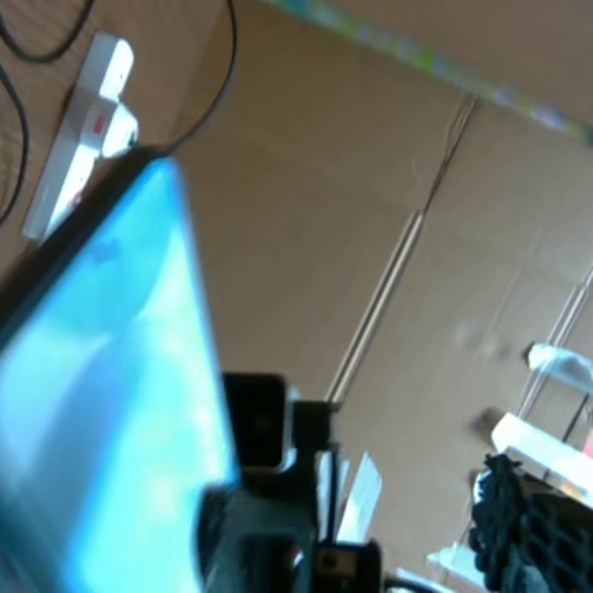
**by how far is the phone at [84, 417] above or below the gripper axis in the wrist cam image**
A correction of 2.0 cm up.

